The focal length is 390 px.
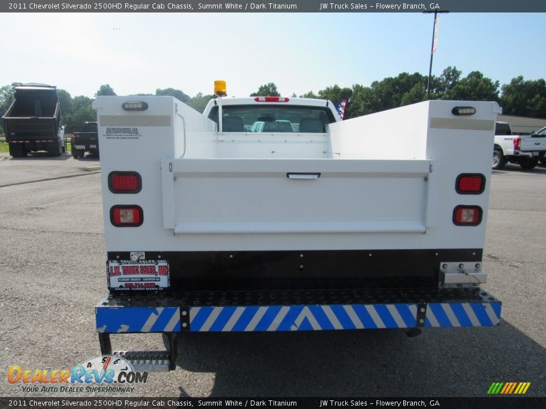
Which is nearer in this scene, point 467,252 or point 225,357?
point 467,252

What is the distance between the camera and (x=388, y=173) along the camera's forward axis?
2.35 m

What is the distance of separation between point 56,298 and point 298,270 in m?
2.96

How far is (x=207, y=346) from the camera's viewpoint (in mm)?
3168

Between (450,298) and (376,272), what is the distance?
47 centimetres

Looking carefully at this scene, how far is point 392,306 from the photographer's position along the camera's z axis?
2.32m

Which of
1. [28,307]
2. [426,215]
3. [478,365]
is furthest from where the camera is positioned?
[28,307]

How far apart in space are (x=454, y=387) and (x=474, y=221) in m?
1.17

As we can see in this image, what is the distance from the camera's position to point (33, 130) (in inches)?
871

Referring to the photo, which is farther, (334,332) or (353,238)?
(334,332)

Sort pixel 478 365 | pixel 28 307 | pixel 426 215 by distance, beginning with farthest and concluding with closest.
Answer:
pixel 28 307 → pixel 478 365 → pixel 426 215

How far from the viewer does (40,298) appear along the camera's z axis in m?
4.05

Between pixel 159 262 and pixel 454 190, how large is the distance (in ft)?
6.19

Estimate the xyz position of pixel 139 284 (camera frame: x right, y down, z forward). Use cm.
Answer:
(-83, 50, 239)

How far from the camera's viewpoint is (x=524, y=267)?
5.14m

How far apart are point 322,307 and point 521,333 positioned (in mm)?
2289

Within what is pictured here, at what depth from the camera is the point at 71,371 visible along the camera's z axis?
9.20 ft

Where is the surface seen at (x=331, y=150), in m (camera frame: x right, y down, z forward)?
(0.78, -0.73, 5.15)

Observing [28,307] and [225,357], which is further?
[28,307]

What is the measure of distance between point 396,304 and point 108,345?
178 centimetres

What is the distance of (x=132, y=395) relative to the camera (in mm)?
2580

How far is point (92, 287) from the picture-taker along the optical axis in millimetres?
4355

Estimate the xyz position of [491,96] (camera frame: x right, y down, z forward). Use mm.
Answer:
(40122, -19825, 70875)
